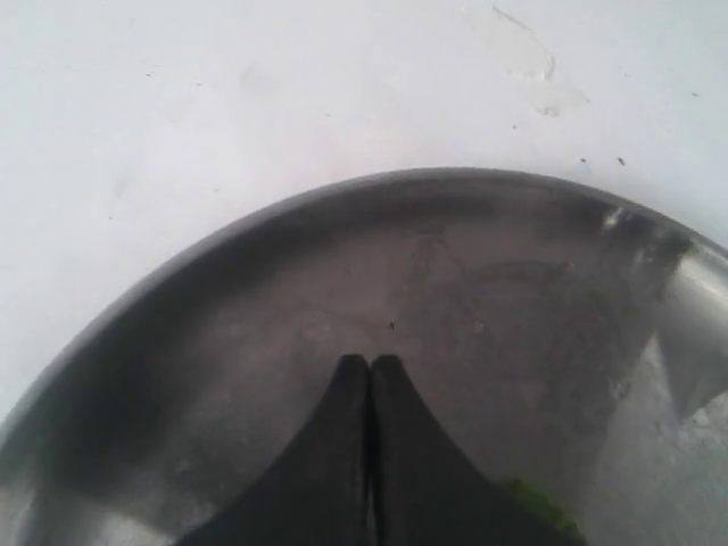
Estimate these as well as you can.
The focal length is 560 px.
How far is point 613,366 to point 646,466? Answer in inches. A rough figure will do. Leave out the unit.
1
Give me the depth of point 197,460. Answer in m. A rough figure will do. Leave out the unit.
0.13
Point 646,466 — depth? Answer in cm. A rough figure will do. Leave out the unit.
16
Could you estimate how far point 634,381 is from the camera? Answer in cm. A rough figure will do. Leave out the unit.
16
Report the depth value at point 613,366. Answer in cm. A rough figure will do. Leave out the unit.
16
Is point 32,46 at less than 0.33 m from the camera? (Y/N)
Y
